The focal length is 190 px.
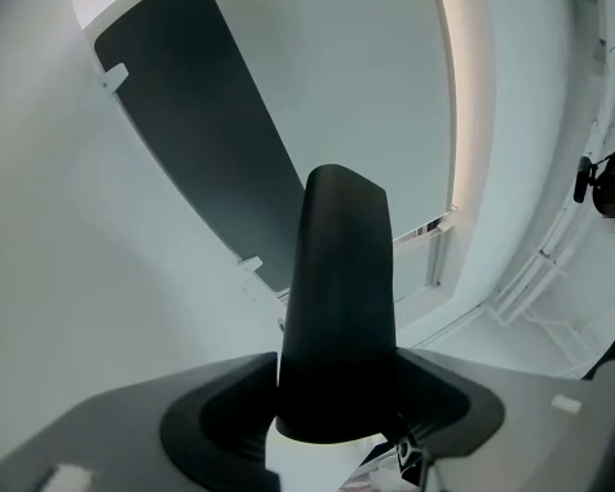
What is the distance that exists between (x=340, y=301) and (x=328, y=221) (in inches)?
1.67

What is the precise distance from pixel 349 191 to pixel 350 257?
41 mm

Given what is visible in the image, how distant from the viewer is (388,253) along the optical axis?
10.2 centimetres

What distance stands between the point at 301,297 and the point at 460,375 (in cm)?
7.4

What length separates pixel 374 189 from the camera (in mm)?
117

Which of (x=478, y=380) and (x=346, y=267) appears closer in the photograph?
(x=478, y=380)

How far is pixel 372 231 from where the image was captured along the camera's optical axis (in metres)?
0.105

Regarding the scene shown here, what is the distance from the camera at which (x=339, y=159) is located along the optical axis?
0.557m

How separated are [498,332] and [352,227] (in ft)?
7.050

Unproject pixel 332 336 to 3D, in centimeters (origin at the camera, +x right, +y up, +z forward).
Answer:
(1.0, -4.1, 8.1)

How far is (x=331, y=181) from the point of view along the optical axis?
11.2 centimetres

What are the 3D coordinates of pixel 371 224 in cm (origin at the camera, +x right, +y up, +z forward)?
(3.6, 1.3, 10.7)

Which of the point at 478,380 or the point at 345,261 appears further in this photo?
the point at 345,261

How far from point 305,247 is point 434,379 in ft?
0.268

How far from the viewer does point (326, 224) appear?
0.338 feet

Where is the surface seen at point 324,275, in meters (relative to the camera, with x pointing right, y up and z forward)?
(0.008, -0.014, 0.093)

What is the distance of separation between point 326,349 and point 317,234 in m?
0.057

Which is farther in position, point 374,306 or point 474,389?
point 374,306

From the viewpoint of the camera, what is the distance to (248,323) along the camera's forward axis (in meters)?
0.422

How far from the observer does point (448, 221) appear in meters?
0.785

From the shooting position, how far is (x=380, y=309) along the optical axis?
0.294ft
